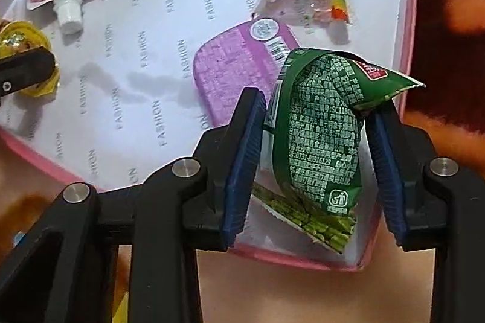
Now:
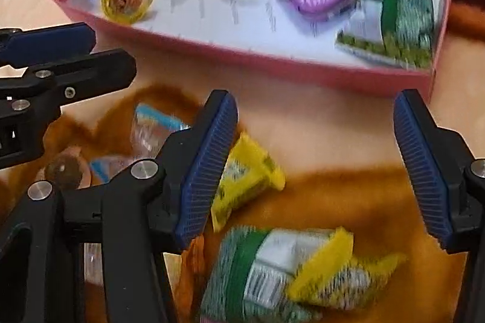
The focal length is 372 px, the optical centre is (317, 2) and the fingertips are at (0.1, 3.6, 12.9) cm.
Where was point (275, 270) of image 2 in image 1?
out of view
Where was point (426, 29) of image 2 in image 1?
[341, 180]
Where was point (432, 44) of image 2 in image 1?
[354, 202]
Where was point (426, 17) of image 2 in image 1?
[343, 159]
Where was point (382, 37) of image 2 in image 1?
[279, 187]
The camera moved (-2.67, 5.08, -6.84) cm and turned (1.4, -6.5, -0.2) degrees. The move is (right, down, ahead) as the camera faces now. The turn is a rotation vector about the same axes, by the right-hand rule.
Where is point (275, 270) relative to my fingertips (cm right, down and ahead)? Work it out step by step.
Same point in image 1: out of view, so can't triangulate
Depth ≈ 11.2 cm
Right of the camera ≈ -1.6 cm
Down from the camera ≈ 10.0 cm
Offset = (right, down, depth) − fingertips = (-1.6, 10.0, 11.2) − (0.1, 3.6, 12.9) = (-1.7, 6.4, -1.7) cm
Between the fingers? no
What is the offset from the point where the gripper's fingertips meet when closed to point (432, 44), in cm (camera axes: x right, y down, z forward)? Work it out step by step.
Same point in image 1: (354, 202)
Lens distortion: too large to triangulate
Depth ≈ 17.5 cm
Right of the camera ≈ 5.6 cm
Down from the camera ≈ 2.0 cm
Offset = (right, down, depth) − fingertips = (5.6, 2.0, 17.5) − (0.1, 3.6, 12.9) = (5.5, -1.6, 4.6) cm
Between the fingers? no
